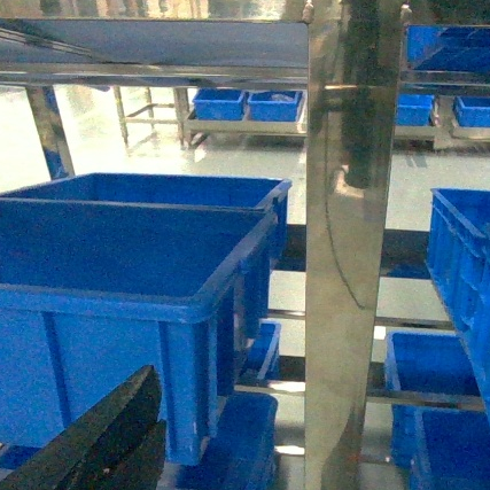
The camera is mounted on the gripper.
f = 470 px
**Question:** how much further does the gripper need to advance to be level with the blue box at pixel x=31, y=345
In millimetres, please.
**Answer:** ~234 mm.

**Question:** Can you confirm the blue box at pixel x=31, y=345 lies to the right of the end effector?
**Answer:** Nope.

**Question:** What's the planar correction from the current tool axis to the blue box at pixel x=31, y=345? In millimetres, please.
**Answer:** Left: 250 mm / down: 191 mm.

